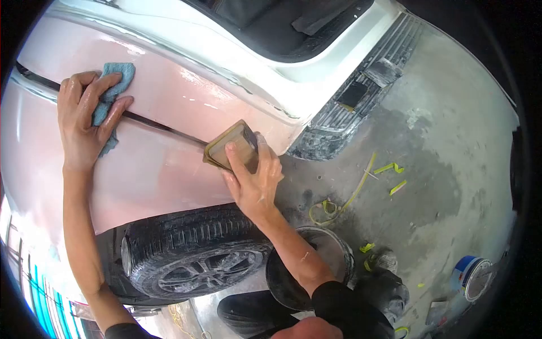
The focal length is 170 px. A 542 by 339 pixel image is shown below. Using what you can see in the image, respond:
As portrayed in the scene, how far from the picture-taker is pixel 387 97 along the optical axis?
699 mm

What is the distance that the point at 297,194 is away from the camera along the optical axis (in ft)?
3.094

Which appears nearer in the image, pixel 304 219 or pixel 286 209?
pixel 304 219

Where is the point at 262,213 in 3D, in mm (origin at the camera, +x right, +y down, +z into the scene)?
(7, 79, 318)

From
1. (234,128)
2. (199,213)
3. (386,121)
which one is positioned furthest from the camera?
(386,121)

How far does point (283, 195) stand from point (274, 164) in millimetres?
704

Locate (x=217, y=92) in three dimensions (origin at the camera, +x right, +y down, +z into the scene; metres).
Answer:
(-0.062, -0.119, 0.237)

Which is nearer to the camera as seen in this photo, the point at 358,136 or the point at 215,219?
the point at 215,219

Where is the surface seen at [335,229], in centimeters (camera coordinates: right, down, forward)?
(36.7, 27.7, 73.8)

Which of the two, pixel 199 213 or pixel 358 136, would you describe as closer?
pixel 199 213

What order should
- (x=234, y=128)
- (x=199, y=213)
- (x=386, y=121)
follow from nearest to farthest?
1. (x=234, y=128)
2. (x=199, y=213)
3. (x=386, y=121)

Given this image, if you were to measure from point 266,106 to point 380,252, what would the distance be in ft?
2.394

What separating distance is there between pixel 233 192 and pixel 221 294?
1159mm

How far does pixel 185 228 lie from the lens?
1.519ft

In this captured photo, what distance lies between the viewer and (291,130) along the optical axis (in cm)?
39.0

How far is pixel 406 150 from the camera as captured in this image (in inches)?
23.20

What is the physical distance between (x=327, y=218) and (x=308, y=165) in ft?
1.043

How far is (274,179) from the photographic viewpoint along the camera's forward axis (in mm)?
322

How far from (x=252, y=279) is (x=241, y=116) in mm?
973

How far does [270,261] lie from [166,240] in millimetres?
370

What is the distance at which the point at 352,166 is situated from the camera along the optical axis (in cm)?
79.5

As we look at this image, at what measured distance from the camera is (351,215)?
71.1cm

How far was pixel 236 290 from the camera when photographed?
0.981m
